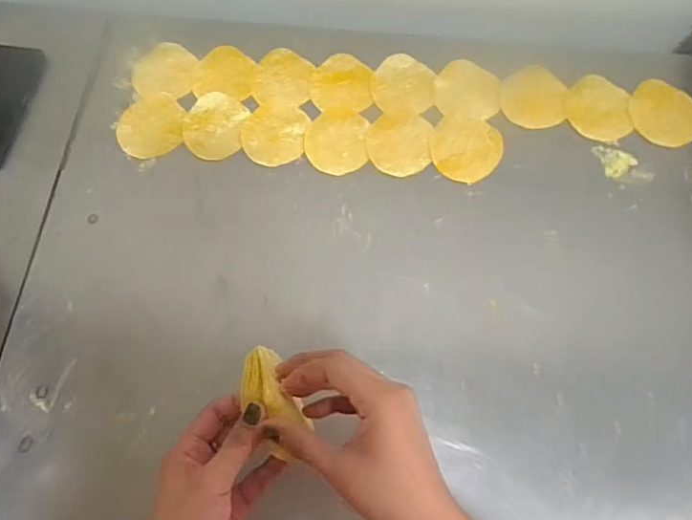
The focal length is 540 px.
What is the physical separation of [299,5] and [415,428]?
53.1 cm

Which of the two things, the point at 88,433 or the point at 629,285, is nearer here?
the point at 88,433

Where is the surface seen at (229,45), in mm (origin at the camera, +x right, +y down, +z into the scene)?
(-145, -267, 641)

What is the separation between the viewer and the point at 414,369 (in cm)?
53.5

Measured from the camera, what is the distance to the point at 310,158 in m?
0.599

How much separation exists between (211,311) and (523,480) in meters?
0.311

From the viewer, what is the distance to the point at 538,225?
1.972 feet

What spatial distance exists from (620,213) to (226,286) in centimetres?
41.5

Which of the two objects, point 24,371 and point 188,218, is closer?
point 24,371

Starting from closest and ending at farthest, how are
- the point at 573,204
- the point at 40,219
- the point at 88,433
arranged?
1. the point at 88,433
2. the point at 40,219
3. the point at 573,204

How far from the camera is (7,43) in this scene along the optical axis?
0.596m

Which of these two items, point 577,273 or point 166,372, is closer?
point 166,372

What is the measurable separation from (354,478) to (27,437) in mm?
326

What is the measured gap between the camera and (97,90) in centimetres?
59.0

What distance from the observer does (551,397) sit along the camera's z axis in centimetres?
53.8

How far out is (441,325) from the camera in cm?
55.1

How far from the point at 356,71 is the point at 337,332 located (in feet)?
1.022

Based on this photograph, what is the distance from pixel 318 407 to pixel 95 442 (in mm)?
230

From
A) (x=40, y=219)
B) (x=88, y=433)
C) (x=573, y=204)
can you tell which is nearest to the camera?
(x=88, y=433)

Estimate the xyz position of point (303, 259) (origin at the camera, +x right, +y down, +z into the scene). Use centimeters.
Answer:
(-4.6, -0.1, 56.1)

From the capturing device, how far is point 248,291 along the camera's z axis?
54.3 centimetres

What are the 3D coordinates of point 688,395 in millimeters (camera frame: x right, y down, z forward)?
(298, 116, 547)

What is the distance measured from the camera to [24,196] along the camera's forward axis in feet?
1.811
